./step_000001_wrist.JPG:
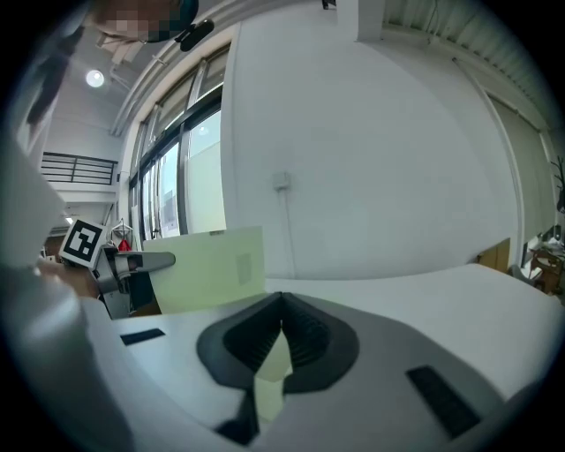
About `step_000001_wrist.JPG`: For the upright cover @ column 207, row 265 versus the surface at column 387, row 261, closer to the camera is the upright cover @ column 207, row 265.
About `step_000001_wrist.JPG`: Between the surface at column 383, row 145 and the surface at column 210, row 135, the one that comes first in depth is the surface at column 383, row 145.
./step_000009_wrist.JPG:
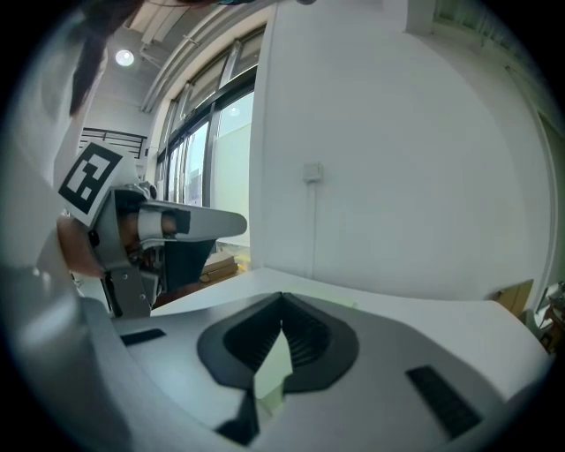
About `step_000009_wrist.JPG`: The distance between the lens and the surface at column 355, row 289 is 52.8 centimeters.
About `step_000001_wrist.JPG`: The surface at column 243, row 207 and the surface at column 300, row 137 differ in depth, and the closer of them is the surface at column 300, row 137.
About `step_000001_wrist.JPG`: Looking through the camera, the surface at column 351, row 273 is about 56.1 centimeters away.
